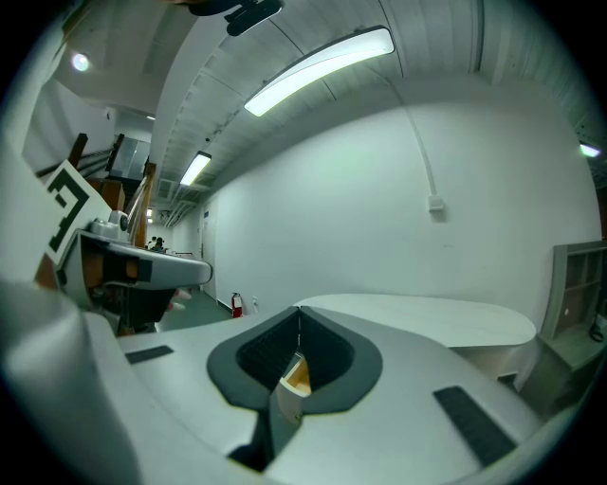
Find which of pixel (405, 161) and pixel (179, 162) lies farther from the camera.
Of the pair pixel (405, 161) and pixel (179, 162), the one farther out is pixel (179, 162).
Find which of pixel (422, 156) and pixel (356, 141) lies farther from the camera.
Between pixel (422, 156) and pixel (356, 141), the one lying at greater depth is pixel (356, 141).
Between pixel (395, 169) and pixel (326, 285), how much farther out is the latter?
The range offset of pixel (326, 285) beyond pixel (395, 169) is 26.9 cm.
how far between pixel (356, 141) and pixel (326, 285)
From pixel (356, 141) to pixel (326, 285) it is 121.6 cm.
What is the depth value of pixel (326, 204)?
The distance from the camera to pixel (326, 204) comes out to 116.4 cm.
